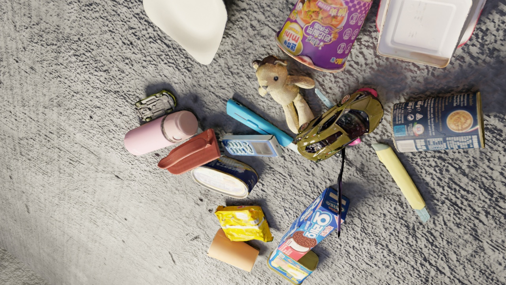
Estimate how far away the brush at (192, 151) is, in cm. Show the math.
Edge pixels: (158, 167), (216, 138)
Physical size across the view ≈ 13.5 cm
Size in pixels = √((216 - 158)² + (167 - 138)²) = 65 px
Focal length ≈ 360 px
Depth = focal length × physical size / size in pixels = 360 × 13.5 / 65 = 74.8 cm
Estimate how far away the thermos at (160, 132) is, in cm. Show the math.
Edge pixels: (124, 146), (197, 120)
Physical size across the view ≈ 17.4 cm
Size in pixels = √((197 - 124)² + (146 - 120)²) = 77 px
Depth = focal length × physical size / size in pixels = 360 × 17.4 / 77 = 81.4 cm
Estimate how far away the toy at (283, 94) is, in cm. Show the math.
Edge pixels: (255, 59), (309, 121)
Physical size across the view ≈ 13.7 cm
Size in pixels = √((309 - 255)² + (121 - 59)²) = 82 px
Depth = focal length × physical size / size in pixels = 360 × 13.7 / 82 = 60.1 cm
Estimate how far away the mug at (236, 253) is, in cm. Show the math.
Edge pixels: (212, 241), (255, 261)
Physical size across the view ≈ 12.5 cm
Size in pixels = √((255 - 212)² + (261 - 241)²) = 47 px
Depth = focal length × physical size / size in pixels = 360 × 12.5 / 47 = 95.7 cm
